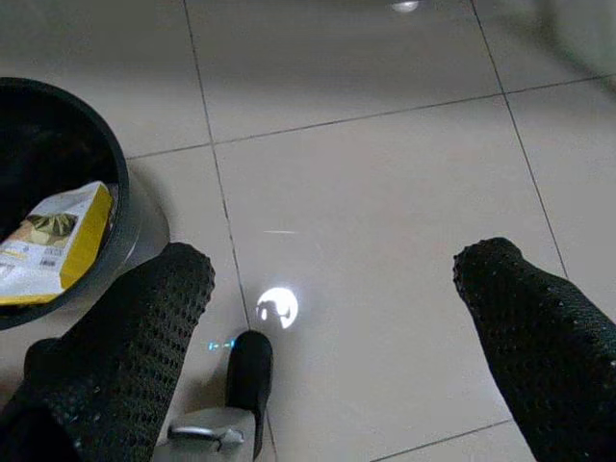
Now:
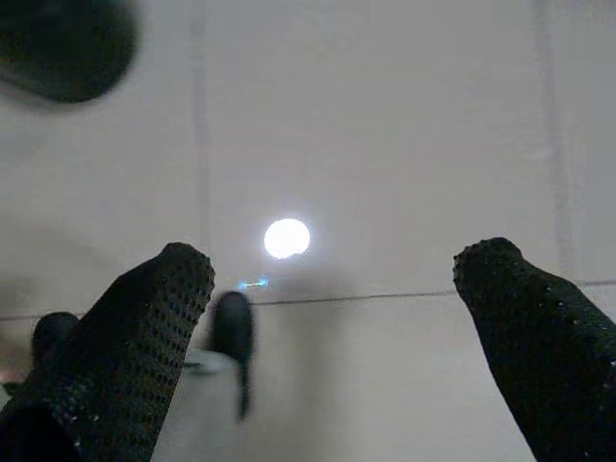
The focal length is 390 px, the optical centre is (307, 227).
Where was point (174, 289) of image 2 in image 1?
on the gripper
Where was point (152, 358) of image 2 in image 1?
on the gripper
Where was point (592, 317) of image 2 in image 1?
on the gripper
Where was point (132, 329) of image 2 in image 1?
on the gripper
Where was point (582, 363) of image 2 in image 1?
on the gripper
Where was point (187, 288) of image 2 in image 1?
on the gripper
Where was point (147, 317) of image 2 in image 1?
on the gripper
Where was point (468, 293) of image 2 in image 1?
on the gripper
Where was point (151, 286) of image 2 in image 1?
on the gripper
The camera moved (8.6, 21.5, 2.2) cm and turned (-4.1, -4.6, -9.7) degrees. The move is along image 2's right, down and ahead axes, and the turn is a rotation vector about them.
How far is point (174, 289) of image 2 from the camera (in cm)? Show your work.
Same point in image 1: it moves with the camera, so can't triangulate
Depth by eye ≈ 8.4 cm
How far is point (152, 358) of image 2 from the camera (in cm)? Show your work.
Same point in image 1: it moves with the camera, so can't triangulate
Depth by eye ≈ 7.2 cm
